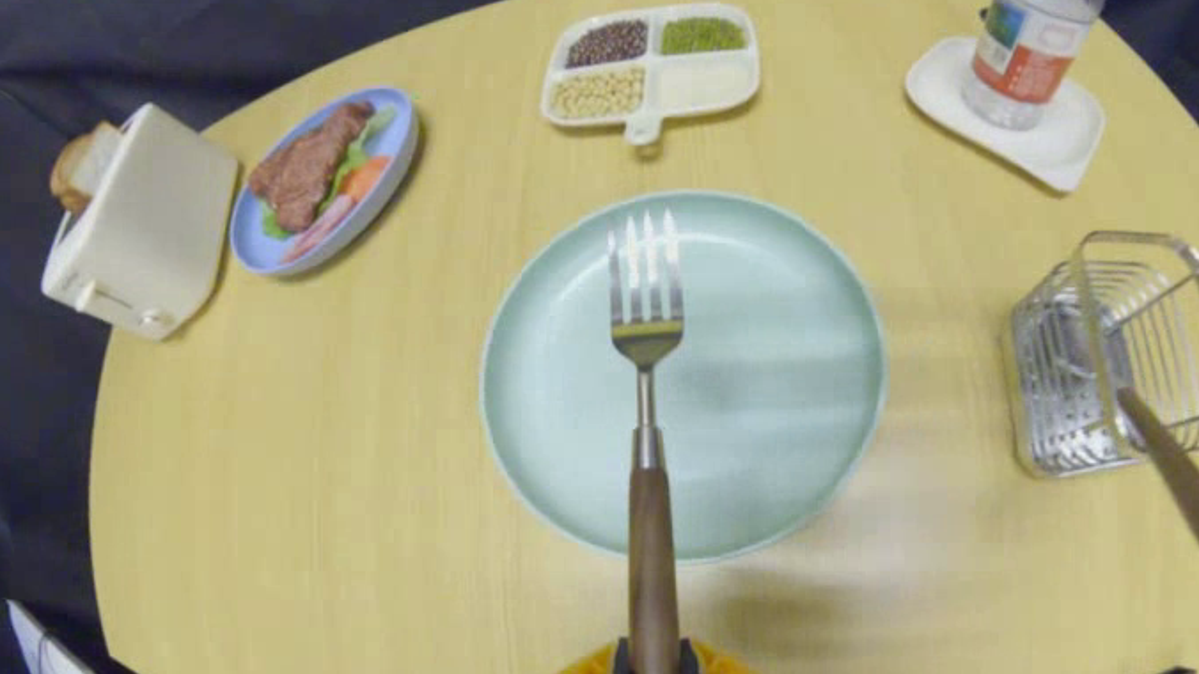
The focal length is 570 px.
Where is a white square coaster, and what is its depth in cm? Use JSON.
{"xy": [1010, 125], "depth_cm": 29.3}
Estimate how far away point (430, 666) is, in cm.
26.4
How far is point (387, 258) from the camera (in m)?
0.341
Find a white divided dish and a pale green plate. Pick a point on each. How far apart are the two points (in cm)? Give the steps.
White divided dish: at (653, 71), depth ≈ 33.9 cm
Pale green plate: at (770, 387), depth ≈ 27.5 cm
Gap across the image ≈ 26.4 cm
Depth gap = 33.9 − 27.5 = 6.4 cm
Distance = √(gap across the image² + depth gap²) = √(26.4² + 6.4²) = 27.2 cm
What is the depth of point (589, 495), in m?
0.268
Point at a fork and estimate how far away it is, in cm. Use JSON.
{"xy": [648, 458], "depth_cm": 15.5}
